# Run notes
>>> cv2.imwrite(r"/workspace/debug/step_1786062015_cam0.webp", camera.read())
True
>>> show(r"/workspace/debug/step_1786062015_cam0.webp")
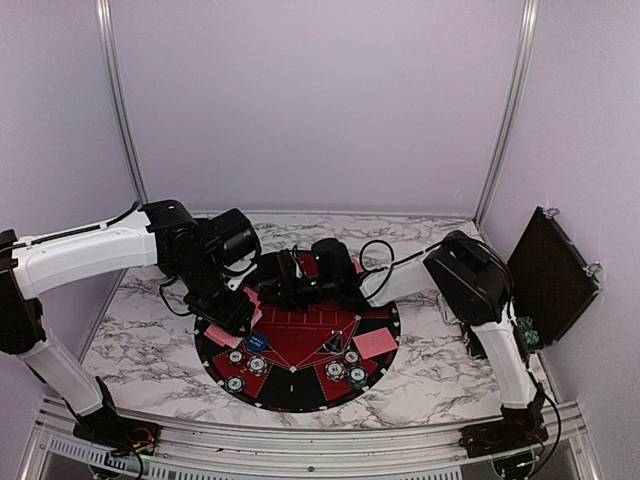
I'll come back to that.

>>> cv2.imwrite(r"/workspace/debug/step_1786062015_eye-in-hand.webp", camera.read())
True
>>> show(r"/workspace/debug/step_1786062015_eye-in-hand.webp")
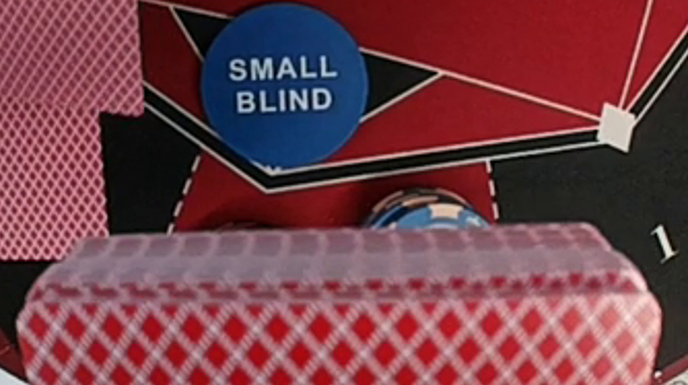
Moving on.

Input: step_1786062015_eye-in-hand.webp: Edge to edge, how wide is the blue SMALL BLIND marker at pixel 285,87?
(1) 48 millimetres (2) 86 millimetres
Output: 1
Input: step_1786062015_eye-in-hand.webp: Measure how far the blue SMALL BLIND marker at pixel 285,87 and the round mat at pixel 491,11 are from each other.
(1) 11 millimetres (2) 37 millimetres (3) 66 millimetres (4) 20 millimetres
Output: 3
